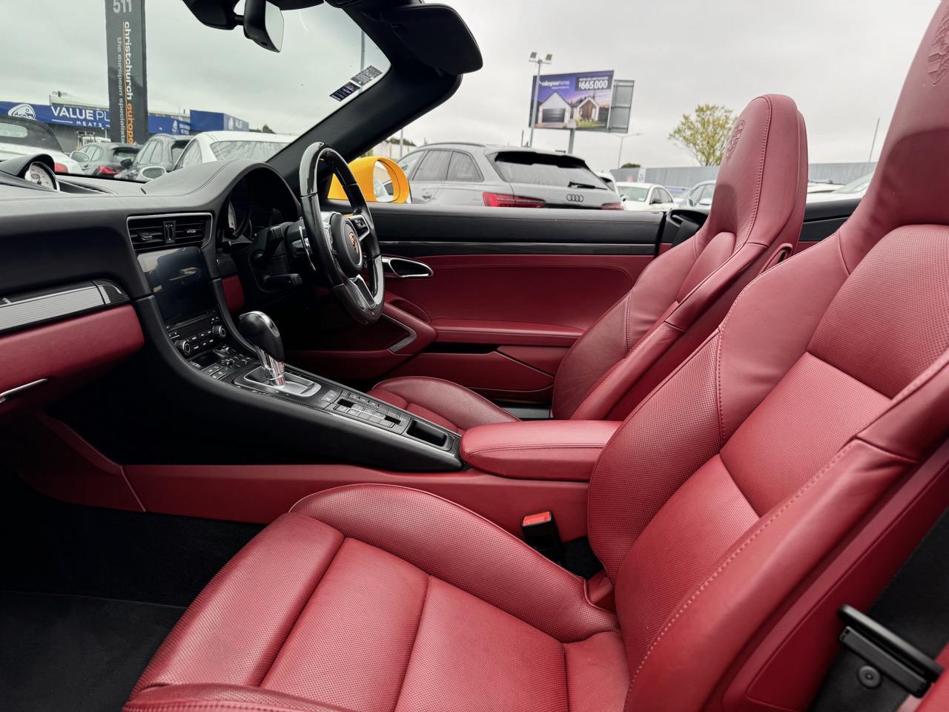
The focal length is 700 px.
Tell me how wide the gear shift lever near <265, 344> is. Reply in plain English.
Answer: Something like 43 mm.
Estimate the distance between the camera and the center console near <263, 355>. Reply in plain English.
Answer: Close to 1138 mm.
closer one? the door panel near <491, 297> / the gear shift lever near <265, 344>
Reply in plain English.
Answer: The gear shift lever is nearer the lens.
